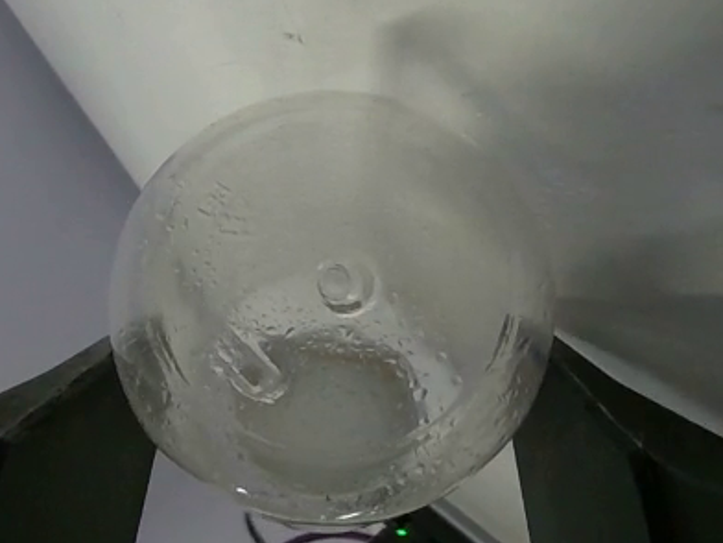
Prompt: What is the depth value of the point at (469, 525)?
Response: approx. 36.9 centimetres

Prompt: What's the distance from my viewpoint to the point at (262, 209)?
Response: approx. 11.1 centimetres

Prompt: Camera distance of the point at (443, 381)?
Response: approx. 10.8 centimetres

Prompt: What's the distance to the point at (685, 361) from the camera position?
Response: approx. 11.6 centimetres

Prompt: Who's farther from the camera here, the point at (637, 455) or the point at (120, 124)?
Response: the point at (120, 124)

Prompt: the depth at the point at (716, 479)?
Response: approx. 7.0 centimetres

